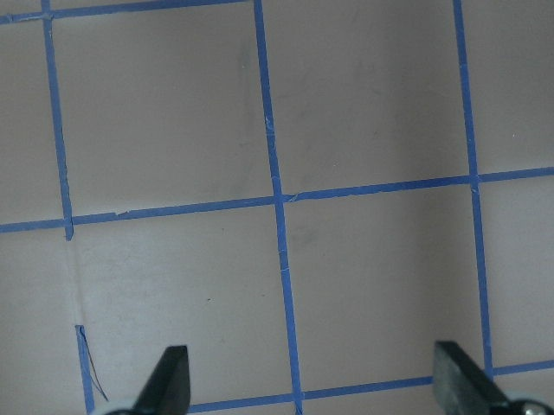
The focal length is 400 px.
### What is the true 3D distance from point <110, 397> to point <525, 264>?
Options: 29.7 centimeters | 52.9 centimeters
52.9 centimeters

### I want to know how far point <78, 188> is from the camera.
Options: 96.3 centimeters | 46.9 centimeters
46.9 centimeters

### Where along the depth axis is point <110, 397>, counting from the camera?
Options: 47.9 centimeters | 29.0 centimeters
47.9 centimeters

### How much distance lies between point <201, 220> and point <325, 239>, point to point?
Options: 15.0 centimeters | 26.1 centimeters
15.0 centimeters

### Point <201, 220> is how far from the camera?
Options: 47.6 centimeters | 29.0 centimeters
47.6 centimeters

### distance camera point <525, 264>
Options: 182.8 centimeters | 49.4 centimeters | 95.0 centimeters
49.4 centimeters

